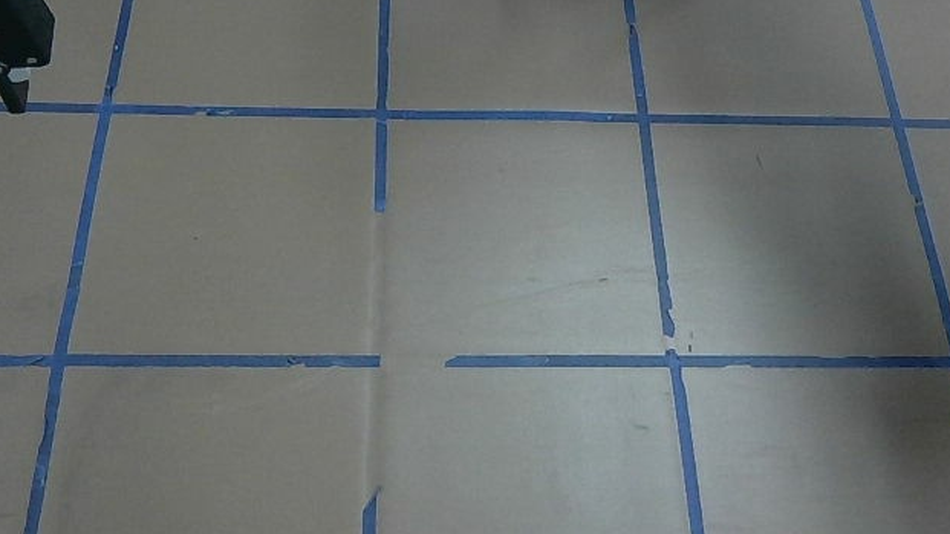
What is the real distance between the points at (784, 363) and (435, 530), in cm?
31.2
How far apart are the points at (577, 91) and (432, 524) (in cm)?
41.6
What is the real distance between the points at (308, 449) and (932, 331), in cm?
52.1
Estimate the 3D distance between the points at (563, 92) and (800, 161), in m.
0.224
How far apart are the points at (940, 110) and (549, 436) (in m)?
0.493
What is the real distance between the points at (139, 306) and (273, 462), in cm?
17.5
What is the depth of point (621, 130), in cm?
97.9
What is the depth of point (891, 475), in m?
0.827
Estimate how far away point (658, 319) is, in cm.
88.3
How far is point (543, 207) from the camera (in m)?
0.933
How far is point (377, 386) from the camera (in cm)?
84.1
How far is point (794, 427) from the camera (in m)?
0.837
